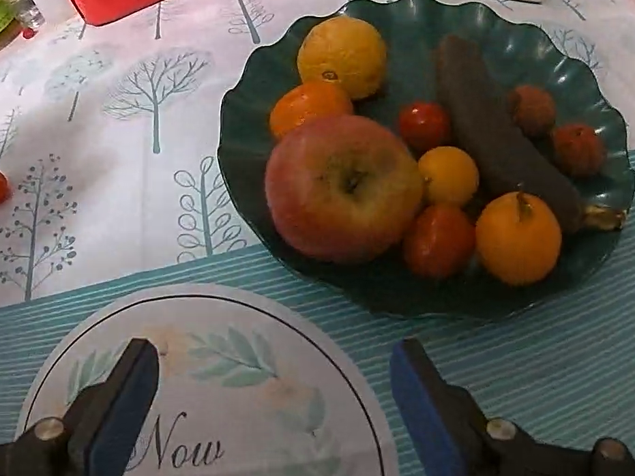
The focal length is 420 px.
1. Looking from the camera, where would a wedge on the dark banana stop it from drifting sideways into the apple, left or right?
left
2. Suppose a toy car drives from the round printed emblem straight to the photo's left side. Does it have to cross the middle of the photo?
no
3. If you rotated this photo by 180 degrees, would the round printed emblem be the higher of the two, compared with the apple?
yes
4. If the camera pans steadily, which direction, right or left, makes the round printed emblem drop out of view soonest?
right
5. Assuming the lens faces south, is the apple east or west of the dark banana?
east
